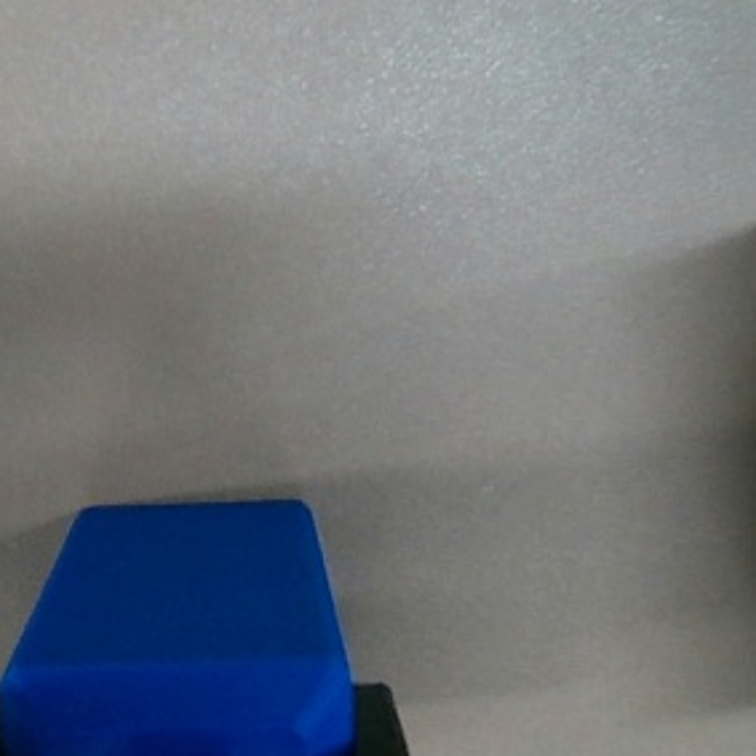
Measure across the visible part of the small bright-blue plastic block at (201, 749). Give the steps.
Physical span ≈ 4.3 cm
Opposite edges: (9, 752), (351, 747)
Span in pixels = √((351 − 9)² + (752 − 747)²) = 342 px
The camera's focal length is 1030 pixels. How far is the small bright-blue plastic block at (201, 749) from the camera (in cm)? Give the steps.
Distance = focal length × physical span ÷ span in pixels = 1030 × 4.3 ÷ 342 = 13.0 cm
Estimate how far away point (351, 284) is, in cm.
19.5
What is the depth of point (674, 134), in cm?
19.2
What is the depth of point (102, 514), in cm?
19.6
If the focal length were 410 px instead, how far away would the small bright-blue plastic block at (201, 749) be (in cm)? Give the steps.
Distance = focal length × physical span ÷ span in pixels = 410 × 4.3 ÷ 342 = 5.2 cm
